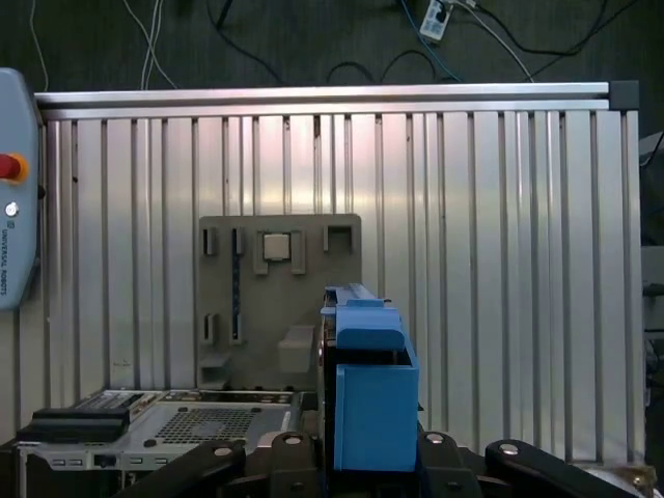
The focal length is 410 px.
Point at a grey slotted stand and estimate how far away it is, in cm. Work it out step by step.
Location: (280, 301)
Opposite edges: (278, 215), (278, 389)
Apparent span = 389 - 215 = 174 px
Real span: about 22.2 cm
Distance = focal length * real span / apparent span = 410 * 22.2 / 174 = 52.3 cm
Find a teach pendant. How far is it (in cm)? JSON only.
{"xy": [17, 209], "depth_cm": 49.6}
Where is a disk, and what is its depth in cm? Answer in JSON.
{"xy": [368, 394], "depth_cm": 10.6}
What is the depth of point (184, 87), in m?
1.388
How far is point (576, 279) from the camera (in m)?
0.529
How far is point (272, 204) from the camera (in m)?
0.534
